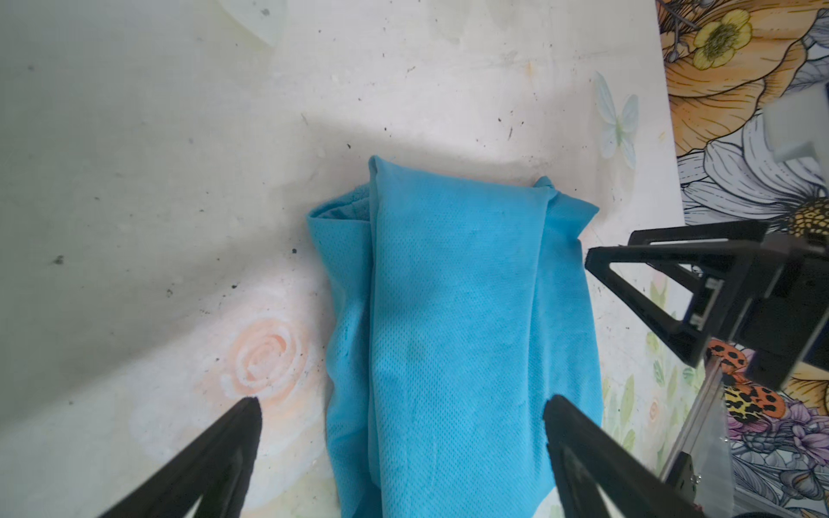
* **the blue cloth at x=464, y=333 distance (gripper tips):** 0.06 m
